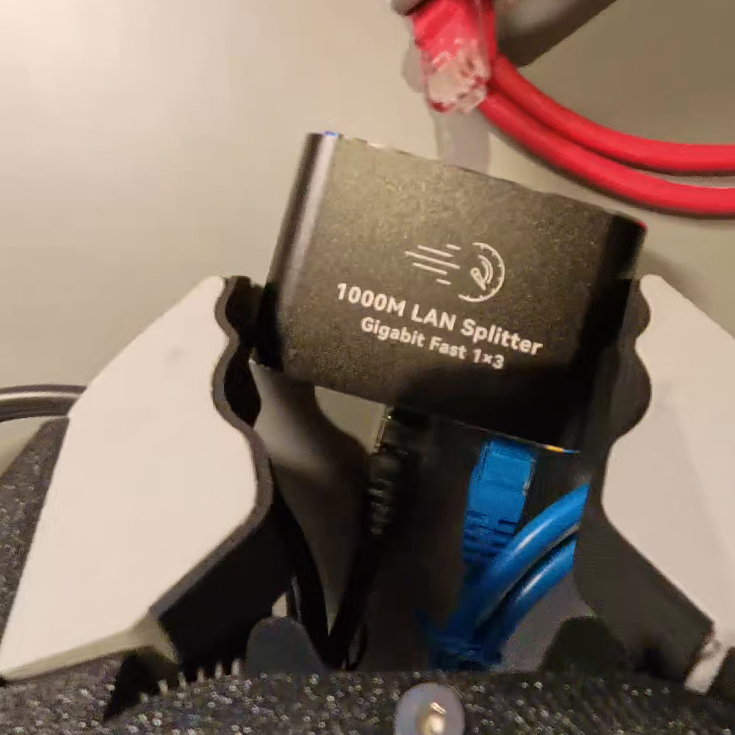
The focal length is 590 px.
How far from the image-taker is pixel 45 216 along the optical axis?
0.150 metres

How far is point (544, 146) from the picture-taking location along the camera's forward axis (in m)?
0.127

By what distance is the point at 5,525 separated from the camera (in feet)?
0.256

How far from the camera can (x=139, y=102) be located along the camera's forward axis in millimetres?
144

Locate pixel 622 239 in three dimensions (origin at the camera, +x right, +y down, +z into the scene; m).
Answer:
(0.053, -0.027, 0.113)

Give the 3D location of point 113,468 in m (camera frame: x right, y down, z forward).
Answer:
(-0.032, 0.013, 0.084)

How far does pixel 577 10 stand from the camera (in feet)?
0.420

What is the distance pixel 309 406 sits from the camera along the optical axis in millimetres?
147

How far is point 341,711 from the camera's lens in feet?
0.175

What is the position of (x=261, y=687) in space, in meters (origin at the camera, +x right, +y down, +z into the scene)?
(-0.008, 0.028, 0.056)

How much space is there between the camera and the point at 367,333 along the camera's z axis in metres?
0.122

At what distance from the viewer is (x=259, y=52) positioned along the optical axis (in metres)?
0.139
